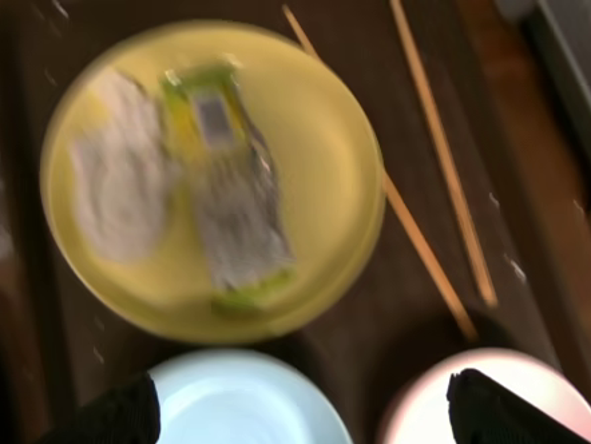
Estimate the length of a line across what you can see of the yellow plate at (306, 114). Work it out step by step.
Real size ≈ 18.4 cm
Opposite edges: (42, 182), (380, 182)
Apparent size = 380 − 42 = 338 px
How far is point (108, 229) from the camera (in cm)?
22.5
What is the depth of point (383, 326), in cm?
25.5
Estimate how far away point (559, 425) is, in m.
0.07
